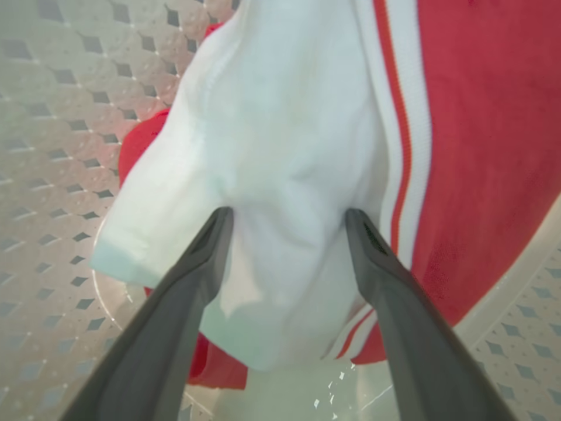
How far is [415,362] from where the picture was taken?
6.4cm

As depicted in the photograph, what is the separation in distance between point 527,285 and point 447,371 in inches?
5.75

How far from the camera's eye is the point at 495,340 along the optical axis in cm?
15.6

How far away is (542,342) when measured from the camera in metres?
0.138

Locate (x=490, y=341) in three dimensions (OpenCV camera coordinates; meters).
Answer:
(0.117, 0.073, 0.157)

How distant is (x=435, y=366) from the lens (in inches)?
2.40

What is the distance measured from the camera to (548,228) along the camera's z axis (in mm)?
160

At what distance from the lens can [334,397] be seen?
0.167m

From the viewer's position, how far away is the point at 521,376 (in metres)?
0.136

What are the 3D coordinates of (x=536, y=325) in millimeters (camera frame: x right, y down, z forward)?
(134, 61, 145)

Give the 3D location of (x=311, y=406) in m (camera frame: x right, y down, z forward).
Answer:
(0.018, 0.112, 0.164)

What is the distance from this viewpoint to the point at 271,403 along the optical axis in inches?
6.37

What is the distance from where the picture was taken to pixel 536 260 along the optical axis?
0.161m
